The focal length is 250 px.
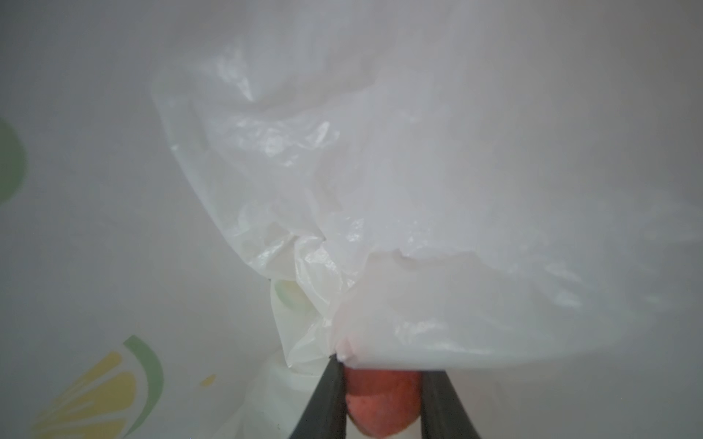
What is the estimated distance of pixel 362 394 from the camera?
0.070m

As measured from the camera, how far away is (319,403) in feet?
0.215

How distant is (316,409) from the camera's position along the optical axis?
6.3cm

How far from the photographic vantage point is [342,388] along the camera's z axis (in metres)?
0.072

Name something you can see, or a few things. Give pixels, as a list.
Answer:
- red fruit (380, 406)
